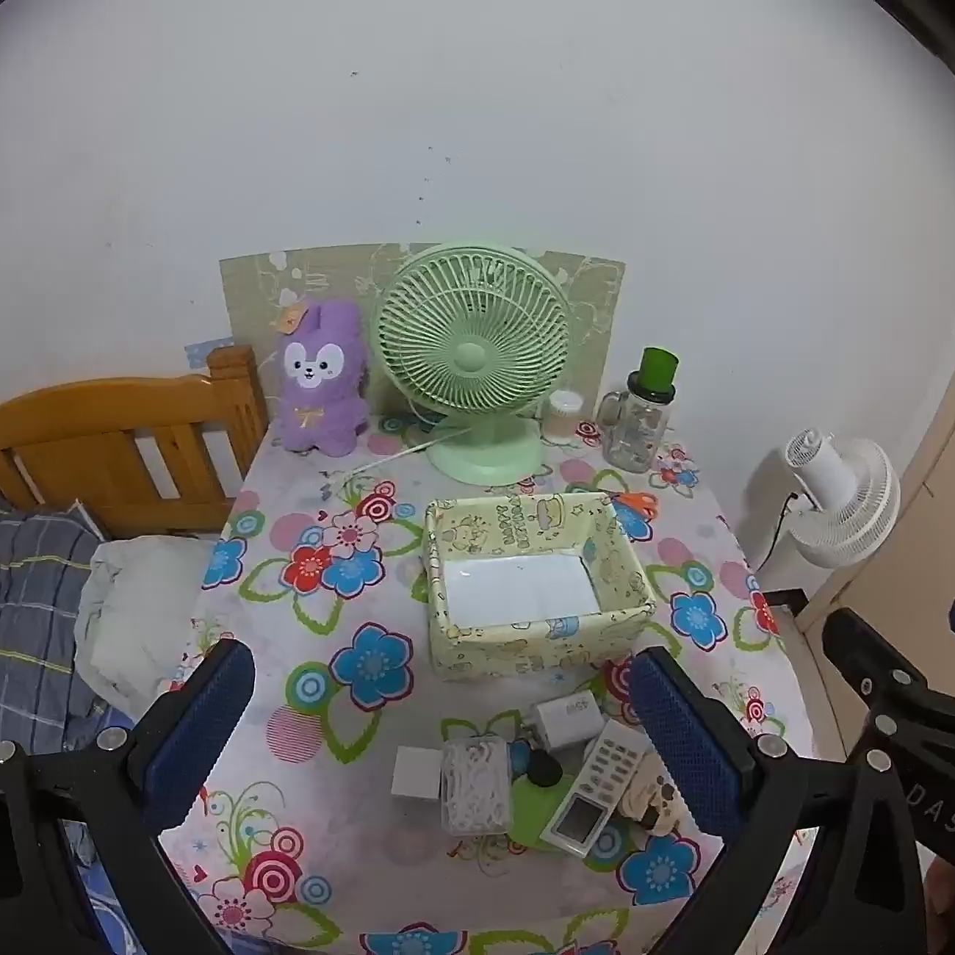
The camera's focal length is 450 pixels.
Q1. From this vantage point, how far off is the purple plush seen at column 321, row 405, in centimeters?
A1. Depth: 60.1cm.

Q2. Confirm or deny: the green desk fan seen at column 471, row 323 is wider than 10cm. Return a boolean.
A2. True

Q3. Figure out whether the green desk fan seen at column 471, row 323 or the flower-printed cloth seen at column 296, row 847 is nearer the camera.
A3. Looks like the flower-printed cloth.

